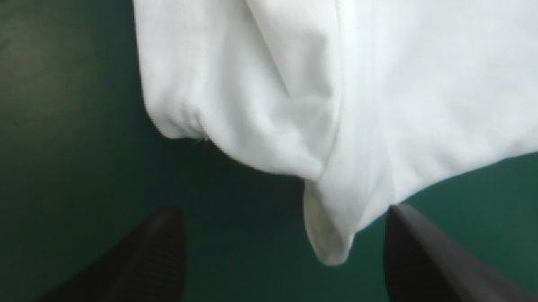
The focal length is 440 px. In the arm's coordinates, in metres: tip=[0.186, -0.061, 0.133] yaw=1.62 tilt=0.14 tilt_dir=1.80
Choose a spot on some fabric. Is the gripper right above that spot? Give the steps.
Fabric: at (374, 63)
Where the gripper would land: (267, 157)
Gap right in the picture ≈ 0.038 m
Gap up in the picture ≈ 0.036 m
Picture right, in the arm's axes = (cos(yaw), sin(yaw)) = (cos(1.62), sin(1.62)) = (-0.049, 0.999)
Picture up, in the arm's axes = (-sin(yaw), cos(yaw)) = (-0.999, -0.049)
Move = gap right × picture right + gap up × picture up = 0.038 × (-0.049, 0.999) + 0.036 × (-0.999, -0.049) = (-0.038, 0.036) m
Target = tip + move = (0.186, -0.061) + (-0.038, 0.036) = (0.148, -0.025) m
Distance to move = √((-0.038)² + 0.036²) = 0.052 m
Lined up (within 0.02 m)? 0.052 ≥ 0.02, so no
